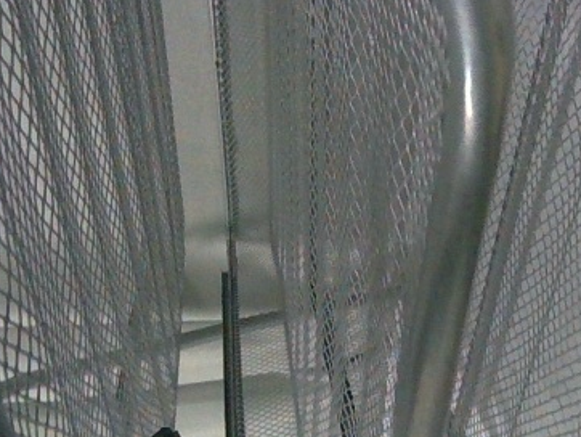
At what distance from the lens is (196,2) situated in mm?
359

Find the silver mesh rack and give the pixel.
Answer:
(474, 105)

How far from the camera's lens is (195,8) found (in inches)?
14.17

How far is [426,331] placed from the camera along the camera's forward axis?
0.082m

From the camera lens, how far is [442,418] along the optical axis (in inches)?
3.46

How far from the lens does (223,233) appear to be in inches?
17.03

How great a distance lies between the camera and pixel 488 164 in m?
0.072
